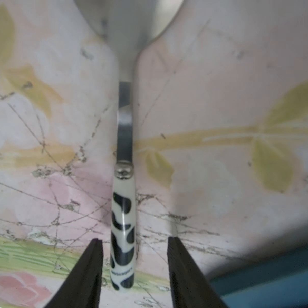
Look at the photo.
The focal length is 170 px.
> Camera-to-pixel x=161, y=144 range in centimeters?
7.7
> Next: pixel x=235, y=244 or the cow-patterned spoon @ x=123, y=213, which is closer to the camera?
cow-patterned spoon @ x=123, y=213
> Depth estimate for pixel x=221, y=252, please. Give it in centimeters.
11.0
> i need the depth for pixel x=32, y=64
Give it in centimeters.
6.2
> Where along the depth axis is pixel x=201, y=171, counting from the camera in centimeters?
8.4
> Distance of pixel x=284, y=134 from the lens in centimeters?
7.5
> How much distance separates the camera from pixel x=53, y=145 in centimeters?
7.8
